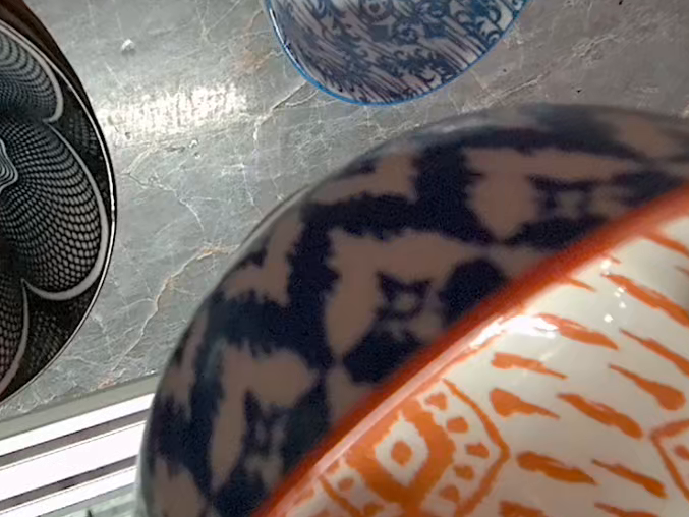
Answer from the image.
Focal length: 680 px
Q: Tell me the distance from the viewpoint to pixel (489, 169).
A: 8.0 cm from the camera.
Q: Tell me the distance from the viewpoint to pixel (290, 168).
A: 32.5 cm from the camera.
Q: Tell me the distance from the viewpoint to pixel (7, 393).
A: 17.0 cm from the camera.
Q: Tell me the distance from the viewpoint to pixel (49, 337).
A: 17.1 cm from the camera.
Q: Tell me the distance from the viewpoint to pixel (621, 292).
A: 14.4 cm from the camera.
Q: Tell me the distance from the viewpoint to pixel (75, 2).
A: 22.9 cm from the camera.
